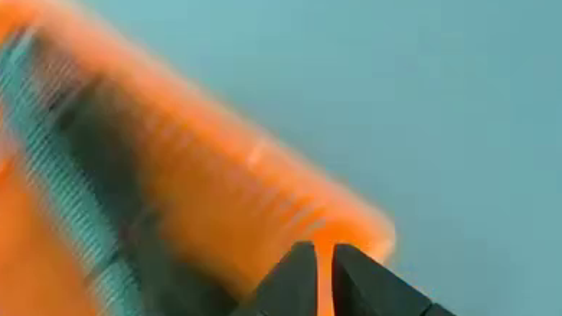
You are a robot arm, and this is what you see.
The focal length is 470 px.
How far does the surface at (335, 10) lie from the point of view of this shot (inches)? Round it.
Roughly 8 in
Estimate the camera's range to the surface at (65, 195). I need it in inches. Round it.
Roughly 6 in
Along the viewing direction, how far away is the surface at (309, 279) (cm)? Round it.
Roughly 8 cm
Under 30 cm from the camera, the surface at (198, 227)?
Yes
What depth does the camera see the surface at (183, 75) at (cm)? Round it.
Roughly 20 cm
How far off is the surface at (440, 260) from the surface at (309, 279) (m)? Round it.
Roughly 0.13 m
